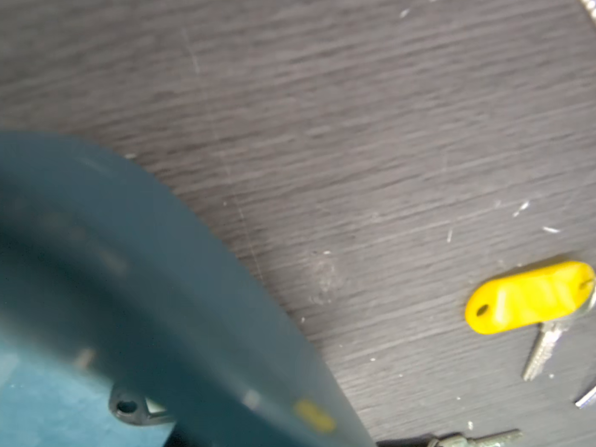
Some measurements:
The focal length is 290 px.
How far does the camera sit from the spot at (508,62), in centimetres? 8.9
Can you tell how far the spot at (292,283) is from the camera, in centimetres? 9.5
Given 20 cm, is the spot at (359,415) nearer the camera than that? Yes
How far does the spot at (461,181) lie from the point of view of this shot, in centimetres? 9.9
